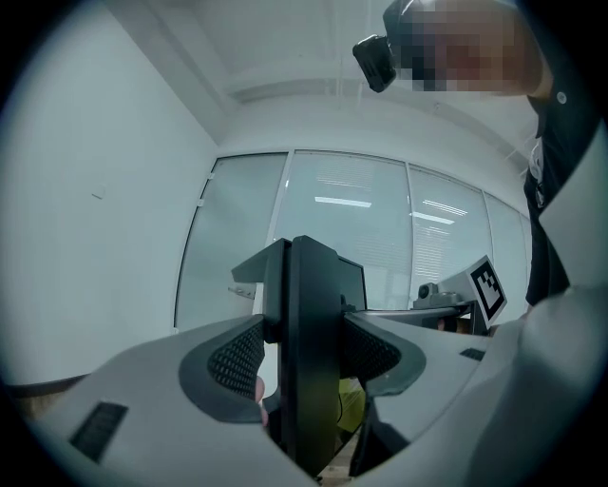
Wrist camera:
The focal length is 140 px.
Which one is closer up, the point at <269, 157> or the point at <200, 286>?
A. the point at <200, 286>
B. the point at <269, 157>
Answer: A.
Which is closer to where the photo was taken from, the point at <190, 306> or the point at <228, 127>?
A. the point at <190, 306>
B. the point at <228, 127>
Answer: A.
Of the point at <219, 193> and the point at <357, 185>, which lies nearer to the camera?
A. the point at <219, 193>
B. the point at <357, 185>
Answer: B.
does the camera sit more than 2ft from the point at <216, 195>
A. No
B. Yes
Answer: B.
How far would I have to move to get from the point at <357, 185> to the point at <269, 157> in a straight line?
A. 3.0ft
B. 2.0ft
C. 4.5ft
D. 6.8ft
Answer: A.
